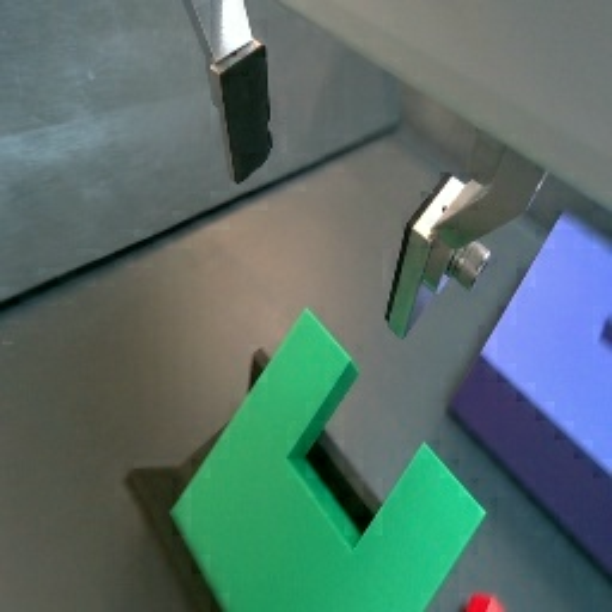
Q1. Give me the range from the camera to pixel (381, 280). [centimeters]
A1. 35.6 cm from the camera.

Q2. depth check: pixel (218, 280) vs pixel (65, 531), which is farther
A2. Pixel (218, 280) is further away.

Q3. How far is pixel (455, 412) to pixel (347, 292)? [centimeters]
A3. It's about 11.6 cm.

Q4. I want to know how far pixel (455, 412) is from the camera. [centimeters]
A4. It's about 28.0 cm away.

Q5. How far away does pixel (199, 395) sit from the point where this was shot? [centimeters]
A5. Roughly 25.0 cm from the viewpoint.

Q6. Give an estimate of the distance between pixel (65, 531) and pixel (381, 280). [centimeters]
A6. roughly 27.9 cm

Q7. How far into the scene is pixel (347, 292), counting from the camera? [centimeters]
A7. 33.7 cm or so.

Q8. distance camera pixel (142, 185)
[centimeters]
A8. It's roughly 31.0 cm from the lens.

